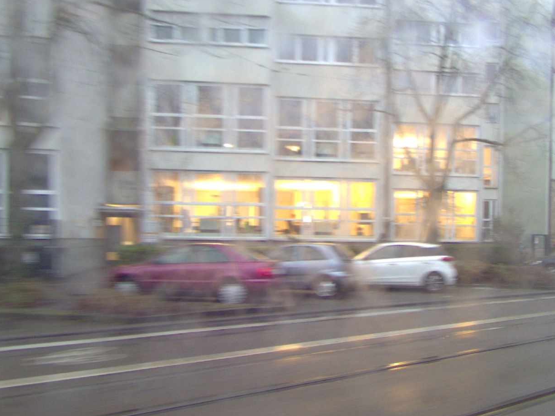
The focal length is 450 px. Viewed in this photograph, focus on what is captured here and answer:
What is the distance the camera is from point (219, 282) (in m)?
10.0

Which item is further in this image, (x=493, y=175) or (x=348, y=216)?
(x=493, y=175)

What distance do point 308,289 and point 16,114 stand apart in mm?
8497

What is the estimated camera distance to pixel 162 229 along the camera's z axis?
19.9m

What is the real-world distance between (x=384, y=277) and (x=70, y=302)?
869 cm

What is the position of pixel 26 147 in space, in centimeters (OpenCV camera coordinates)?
(-531, -123, 968)

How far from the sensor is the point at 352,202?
25.9m

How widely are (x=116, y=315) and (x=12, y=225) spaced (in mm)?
3527

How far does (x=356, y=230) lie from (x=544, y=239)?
15604 millimetres

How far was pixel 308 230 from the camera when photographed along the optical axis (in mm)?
21782

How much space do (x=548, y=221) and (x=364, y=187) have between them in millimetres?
14619

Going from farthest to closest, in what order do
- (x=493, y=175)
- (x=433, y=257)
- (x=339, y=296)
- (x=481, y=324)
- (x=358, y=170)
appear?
(x=493, y=175)
(x=358, y=170)
(x=433, y=257)
(x=339, y=296)
(x=481, y=324)

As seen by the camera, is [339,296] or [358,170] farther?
[358,170]

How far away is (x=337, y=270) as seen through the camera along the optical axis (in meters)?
11.4

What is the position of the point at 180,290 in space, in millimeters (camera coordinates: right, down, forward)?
(-2211, 1815, 10232)

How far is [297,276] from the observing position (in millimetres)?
11817

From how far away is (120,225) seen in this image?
20292mm

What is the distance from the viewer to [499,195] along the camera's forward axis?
31943 mm

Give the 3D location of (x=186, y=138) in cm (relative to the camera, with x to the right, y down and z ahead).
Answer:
(-398, -289, 1993)

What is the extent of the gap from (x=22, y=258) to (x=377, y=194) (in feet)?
53.2

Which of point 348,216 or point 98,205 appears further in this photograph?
point 348,216

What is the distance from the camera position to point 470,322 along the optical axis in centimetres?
801

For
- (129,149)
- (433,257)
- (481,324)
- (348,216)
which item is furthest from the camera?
(348,216)
